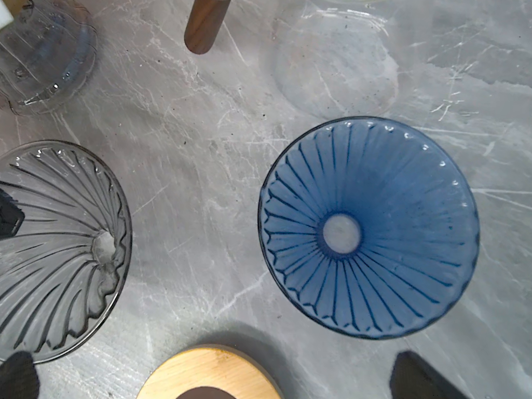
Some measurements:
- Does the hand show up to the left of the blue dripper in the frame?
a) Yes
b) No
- a)
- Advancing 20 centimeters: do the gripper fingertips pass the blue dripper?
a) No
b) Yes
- b)
